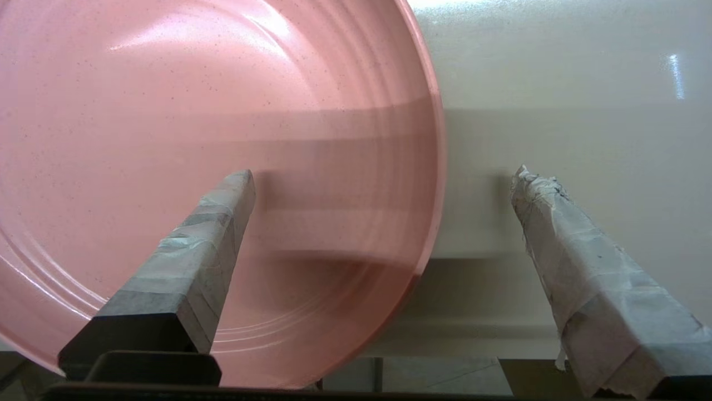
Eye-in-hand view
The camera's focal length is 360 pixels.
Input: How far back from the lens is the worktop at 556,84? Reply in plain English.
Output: Along the camera's viewing axis, the worktop at 556,84 is 12.2 centimetres out.
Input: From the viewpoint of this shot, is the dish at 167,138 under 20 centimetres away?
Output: yes
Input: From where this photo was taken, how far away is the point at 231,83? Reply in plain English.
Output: The point at 231,83 appears at a camera distance of 13.9 centimetres.
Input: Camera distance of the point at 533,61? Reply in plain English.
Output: The point at 533,61 lies at roughly 12.1 centimetres from the camera.
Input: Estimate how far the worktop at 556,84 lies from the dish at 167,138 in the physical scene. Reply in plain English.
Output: The Euclidean distance from the dish at 167,138 to the worktop at 556,84 measures 14.9 centimetres.
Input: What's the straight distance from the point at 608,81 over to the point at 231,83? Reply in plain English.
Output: The distance of the point at 608,81 from the point at 231,83 is about 13.7 centimetres.
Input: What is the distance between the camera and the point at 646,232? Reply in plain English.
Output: From the look of it, the point at 646,232 is 14.0 centimetres from the camera.
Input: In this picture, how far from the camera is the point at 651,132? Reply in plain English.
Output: Looking through the camera, the point at 651,132 is about 12.7 centimetres away.
